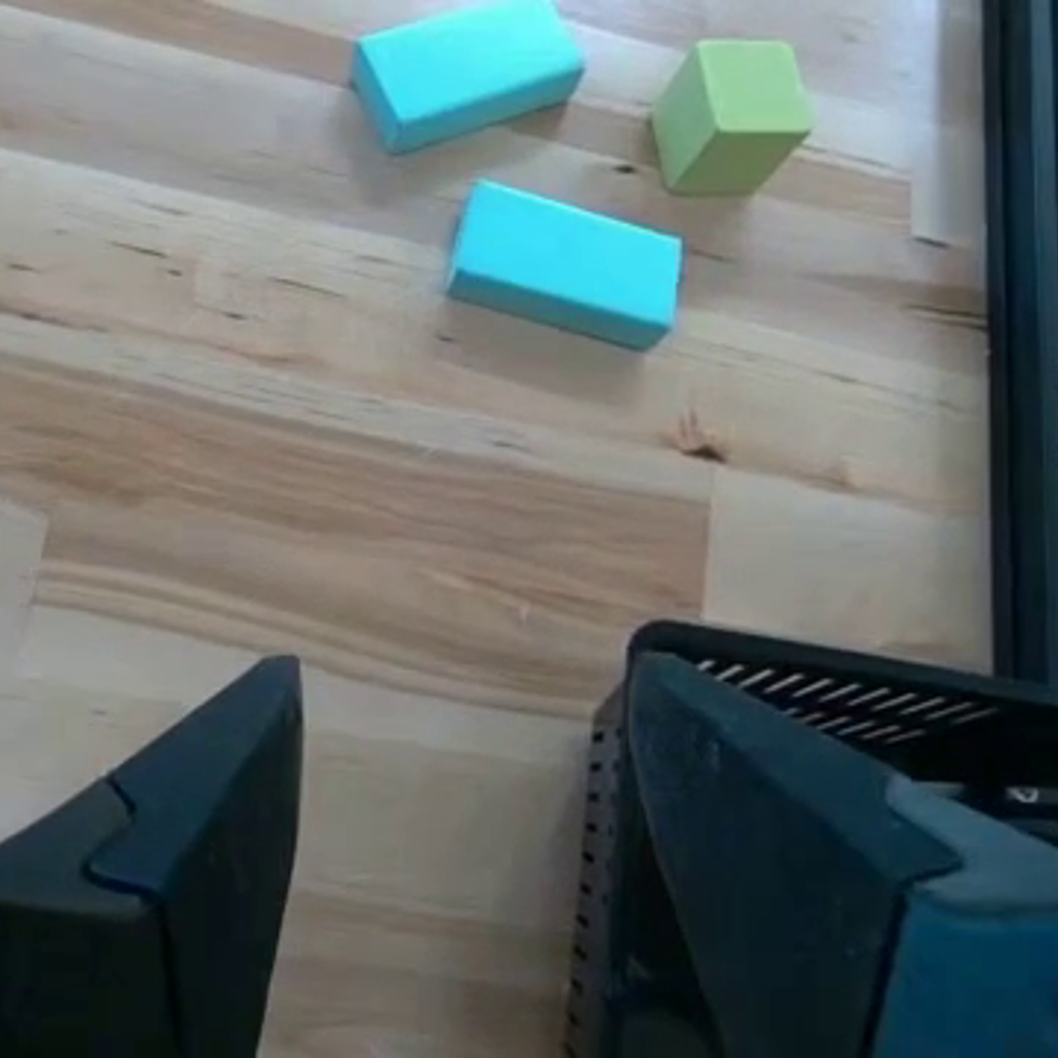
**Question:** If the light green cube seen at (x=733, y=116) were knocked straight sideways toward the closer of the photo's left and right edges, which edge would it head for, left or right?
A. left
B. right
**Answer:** B

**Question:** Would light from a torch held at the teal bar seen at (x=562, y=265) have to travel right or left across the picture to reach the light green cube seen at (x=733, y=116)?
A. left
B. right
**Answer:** B

